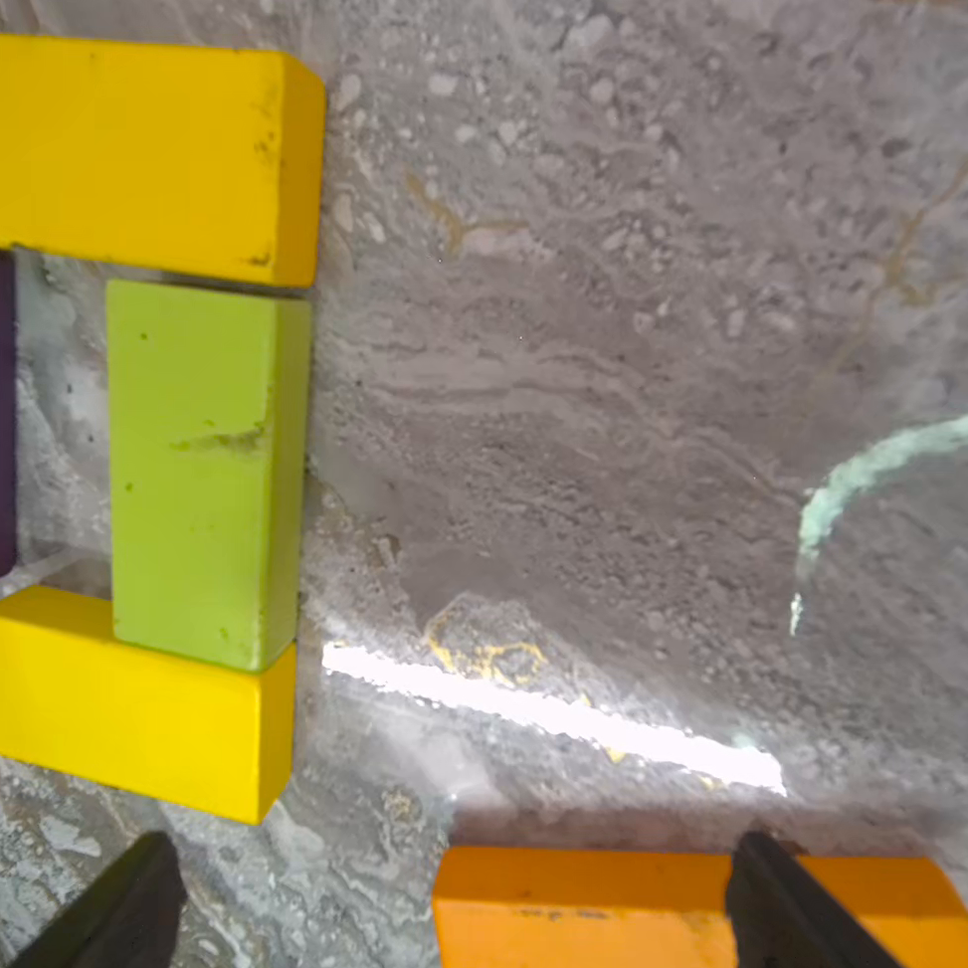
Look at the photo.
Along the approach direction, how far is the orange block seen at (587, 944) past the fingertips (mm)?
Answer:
10 mm
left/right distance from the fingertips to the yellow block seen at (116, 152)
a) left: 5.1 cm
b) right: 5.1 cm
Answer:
a
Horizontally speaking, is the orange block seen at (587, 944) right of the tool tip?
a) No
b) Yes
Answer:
b
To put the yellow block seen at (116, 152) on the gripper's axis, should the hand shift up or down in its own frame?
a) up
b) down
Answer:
a
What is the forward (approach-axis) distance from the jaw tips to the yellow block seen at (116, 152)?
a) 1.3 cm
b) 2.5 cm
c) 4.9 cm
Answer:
c
